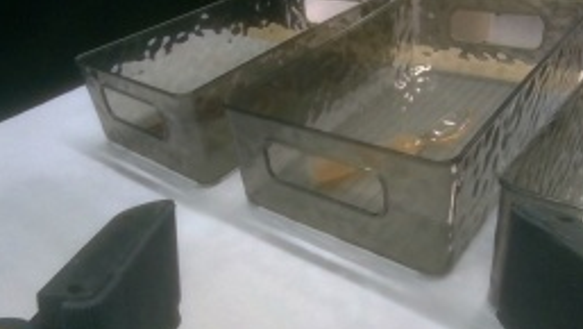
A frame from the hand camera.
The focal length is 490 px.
The 3D distance between the spot at pixel (298, 98) and the spot at pixel (69, 175) comes to 204 millimeters.
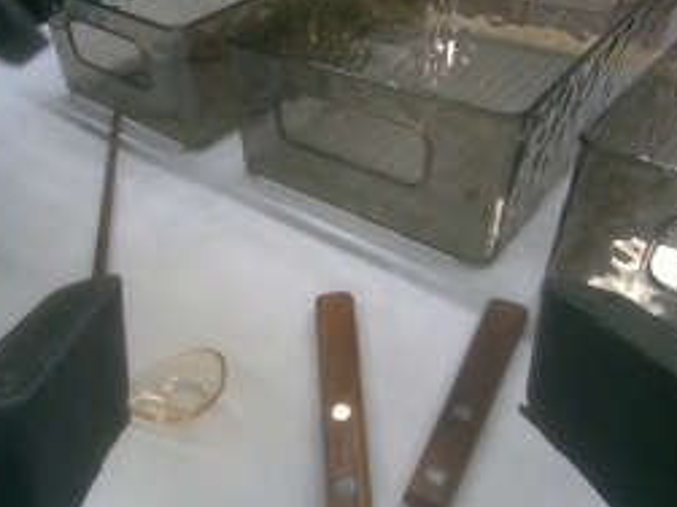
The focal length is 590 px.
The 3D distance between the spot at pixel (648, 346) and the spot at pixel (548, 20) comes to 429 millimeters.
